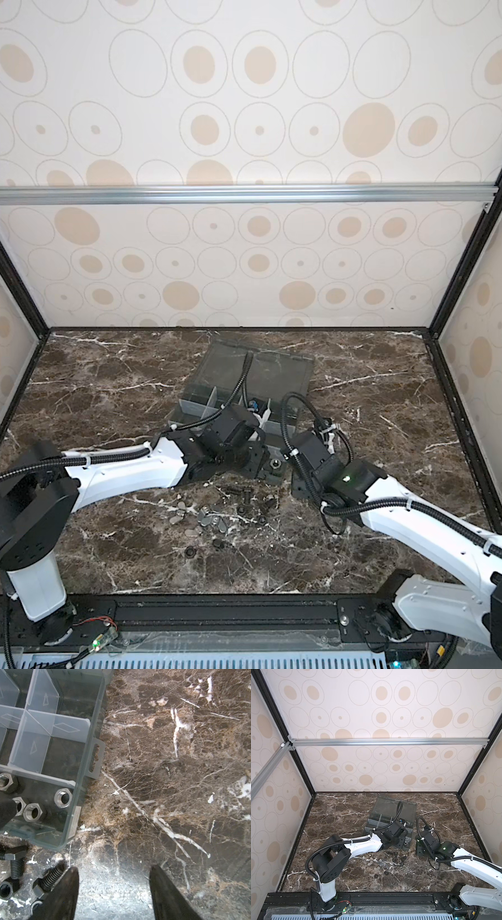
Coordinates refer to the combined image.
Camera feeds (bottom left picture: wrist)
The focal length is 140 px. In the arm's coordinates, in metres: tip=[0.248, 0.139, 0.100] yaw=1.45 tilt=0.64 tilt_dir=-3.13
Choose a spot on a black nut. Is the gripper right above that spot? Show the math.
Black nut: at (5, 889)
Where the gripper would land: (120, 846)
Offset right in the picture ~ -0.149 m
Offset up in the picture ~ -0.050 m
Picture right, in the arm's axes = (cos(yaw), sin(yaw)) = (cos(1.45), sin(1.45)) = (0.121, 0.993)
Picture up, in the arm's axes = (-sin(yaw), cos(yaw)) = (-0.993, 0.121)
Move = offset right * picture right + offset up * picture up = -0.149 * (0.121, 0.993) + (-0.050) * (-0.993, 0.121) = (0.032, -0.154) m
Target = tip + move = (0.248, 0.139) + (0.032, -0.154) = (0.280, -0.015) m
Length of the move = sqrt(0.032**2 + (-0.154)**2) = 0.157 m
Lined up (within 0.02 m)? 0.157 >= 0.02, so no
